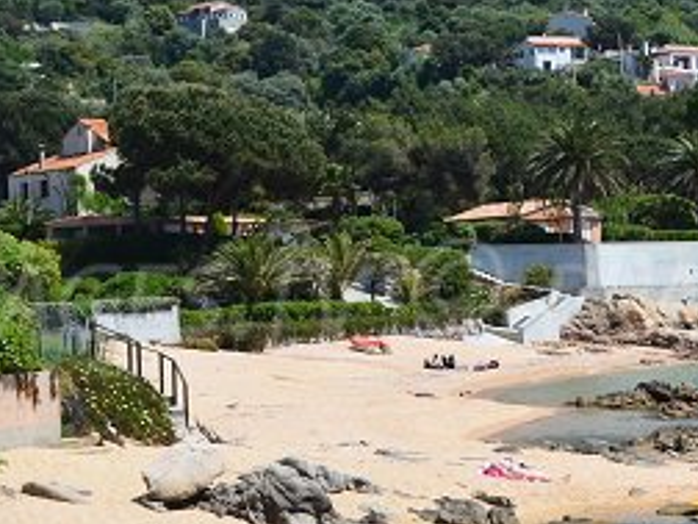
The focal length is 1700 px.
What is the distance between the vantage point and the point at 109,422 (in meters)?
34.7

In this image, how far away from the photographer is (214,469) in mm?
30488

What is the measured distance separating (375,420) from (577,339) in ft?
107

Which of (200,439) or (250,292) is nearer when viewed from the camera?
(200,439)

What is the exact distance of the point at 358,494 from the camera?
3290cm

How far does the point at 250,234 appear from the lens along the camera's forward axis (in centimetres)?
7933

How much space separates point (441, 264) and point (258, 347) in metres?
15.3

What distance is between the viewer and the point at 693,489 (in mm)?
36229

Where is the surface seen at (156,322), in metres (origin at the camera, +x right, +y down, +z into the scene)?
(-7.19, 2.32, 65.12)

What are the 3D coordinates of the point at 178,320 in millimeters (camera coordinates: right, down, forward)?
(-6520, 2265, 66658)

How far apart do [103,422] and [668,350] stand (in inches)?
1843

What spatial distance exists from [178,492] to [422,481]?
7.09m

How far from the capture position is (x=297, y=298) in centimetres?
7465

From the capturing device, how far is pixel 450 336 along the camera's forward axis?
74772 mm

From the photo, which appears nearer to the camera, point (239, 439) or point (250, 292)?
point (239, 439)

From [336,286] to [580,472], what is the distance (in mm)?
37747

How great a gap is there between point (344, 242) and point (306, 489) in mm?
47328

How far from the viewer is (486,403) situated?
54097 mm

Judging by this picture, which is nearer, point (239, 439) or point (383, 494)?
point (383, 494)

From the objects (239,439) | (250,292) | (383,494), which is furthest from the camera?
(250,292)

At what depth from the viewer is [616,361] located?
237 ft

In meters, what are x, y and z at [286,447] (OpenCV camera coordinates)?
(-1.39, 4.15, 38.19)

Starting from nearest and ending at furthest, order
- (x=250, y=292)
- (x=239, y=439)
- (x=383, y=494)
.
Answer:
1. (x=383, y=494)
2. (x=239, y=439)
3. (x=250, y=292)
